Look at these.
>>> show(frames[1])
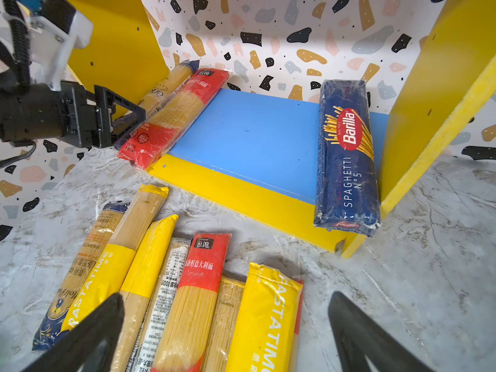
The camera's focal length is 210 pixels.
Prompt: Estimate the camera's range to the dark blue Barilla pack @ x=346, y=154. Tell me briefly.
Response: Approximately 287 mm.

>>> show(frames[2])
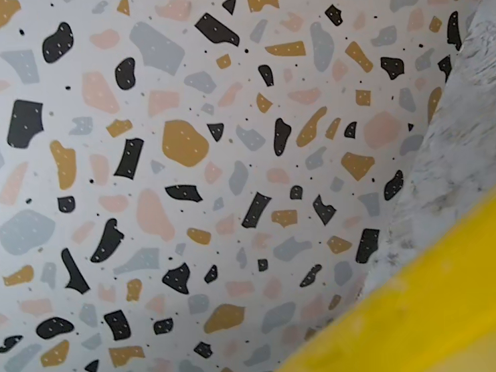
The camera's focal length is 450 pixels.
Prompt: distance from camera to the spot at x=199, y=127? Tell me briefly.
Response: About 636 mm.

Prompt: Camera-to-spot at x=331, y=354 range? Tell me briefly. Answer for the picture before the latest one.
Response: Its depth is about 326 mm.

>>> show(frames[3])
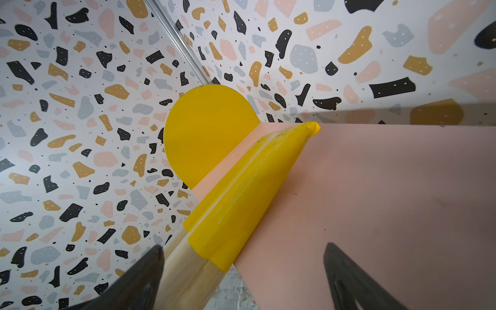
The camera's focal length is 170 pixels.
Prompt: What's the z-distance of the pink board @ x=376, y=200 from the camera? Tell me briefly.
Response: The depth is 131 mm.

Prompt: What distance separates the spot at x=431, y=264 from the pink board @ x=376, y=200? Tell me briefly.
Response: ~44 mm

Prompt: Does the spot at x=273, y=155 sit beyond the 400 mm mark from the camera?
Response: No

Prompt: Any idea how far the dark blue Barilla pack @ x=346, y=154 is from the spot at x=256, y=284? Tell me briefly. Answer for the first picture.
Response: Approximately 222 mm.

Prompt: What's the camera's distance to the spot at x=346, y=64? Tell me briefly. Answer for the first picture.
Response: It's roughly 455 mm from the lens.

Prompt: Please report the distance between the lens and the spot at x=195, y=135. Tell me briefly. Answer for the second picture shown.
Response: Its depth is about 638 mm.

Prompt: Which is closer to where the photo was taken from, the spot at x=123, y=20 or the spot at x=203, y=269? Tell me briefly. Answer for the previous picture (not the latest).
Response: Should be the spot at x=123, y=20.

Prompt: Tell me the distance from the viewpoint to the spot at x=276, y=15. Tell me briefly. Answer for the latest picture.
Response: Close to 311 mm.

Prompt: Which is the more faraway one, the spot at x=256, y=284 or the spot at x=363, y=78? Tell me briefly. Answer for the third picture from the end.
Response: Looks like the spot at x=363, y=78.

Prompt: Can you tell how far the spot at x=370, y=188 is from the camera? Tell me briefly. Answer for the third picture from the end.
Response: Depth: 258 mm.

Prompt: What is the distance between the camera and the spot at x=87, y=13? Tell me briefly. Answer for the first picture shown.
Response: Roughly 319 mm from the viewpoint.

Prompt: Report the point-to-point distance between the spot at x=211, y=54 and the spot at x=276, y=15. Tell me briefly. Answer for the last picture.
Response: Close to 275 mm.

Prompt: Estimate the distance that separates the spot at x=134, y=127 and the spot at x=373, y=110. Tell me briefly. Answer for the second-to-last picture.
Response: Looks like 343 mm.

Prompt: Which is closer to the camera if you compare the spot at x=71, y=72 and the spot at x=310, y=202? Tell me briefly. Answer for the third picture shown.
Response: Closer: the spot at x=310, y=202

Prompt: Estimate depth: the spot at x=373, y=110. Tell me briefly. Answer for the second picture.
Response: Roughly 665 mm from the viewpoint.

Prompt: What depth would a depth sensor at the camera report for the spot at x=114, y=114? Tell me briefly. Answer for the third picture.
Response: The spot at x=114, y=114 sits about 560 mm away.

